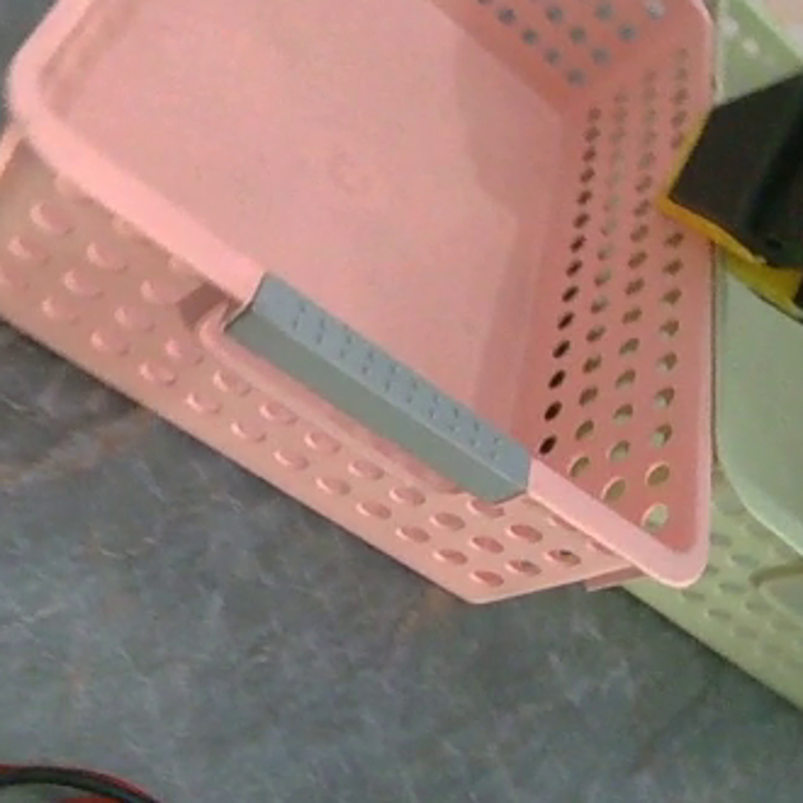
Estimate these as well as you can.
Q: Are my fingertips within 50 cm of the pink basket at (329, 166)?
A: yes
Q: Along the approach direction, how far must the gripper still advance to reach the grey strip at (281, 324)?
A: around 11 cm
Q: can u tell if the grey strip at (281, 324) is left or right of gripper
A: left
